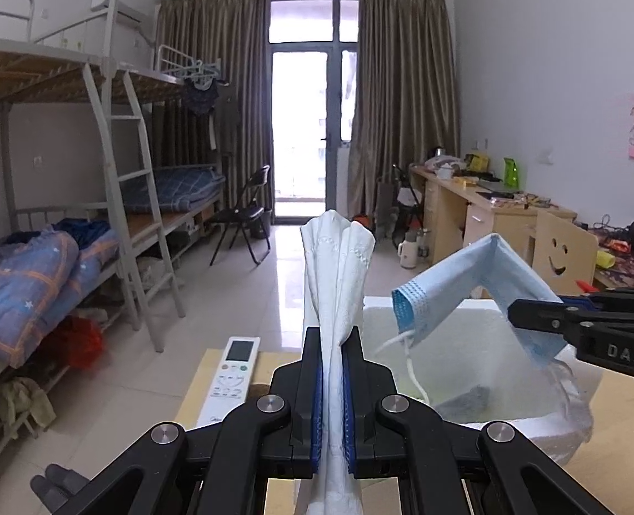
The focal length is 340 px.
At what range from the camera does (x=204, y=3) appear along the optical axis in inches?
111.80

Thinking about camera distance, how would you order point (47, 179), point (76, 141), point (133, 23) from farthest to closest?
point (133, 23) > point (76, 141) > point (47, 179)

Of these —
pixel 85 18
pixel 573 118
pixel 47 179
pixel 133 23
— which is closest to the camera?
pixel 85 18

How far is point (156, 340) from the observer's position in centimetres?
158.4

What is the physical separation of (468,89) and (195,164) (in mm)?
2949

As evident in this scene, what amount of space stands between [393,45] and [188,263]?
2.910 m

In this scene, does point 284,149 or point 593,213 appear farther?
point 284,149

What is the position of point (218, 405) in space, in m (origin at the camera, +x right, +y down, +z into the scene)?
(-0.115, 0.172, 0.359)

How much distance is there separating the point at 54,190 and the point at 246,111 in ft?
6.758

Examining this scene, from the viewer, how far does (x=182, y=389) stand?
135.3 centimetres

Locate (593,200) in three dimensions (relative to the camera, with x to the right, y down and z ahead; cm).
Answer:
(141.0, -28.2, 130.8)

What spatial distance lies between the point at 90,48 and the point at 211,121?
55.47 inches

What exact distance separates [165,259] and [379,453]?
6.484 feet

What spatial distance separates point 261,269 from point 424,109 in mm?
2321

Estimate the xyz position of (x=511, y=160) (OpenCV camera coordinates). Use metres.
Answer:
(1.389, -0.687, 2.096)

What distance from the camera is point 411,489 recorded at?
0.056m

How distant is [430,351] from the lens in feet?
1.010

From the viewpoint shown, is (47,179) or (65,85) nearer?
(65,85)

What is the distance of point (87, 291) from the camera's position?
126.1cm

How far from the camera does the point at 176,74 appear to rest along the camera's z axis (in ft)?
7.840

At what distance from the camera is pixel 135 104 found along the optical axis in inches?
59.56

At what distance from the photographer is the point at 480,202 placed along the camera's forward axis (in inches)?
65.34

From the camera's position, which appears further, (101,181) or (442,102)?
(442,102)
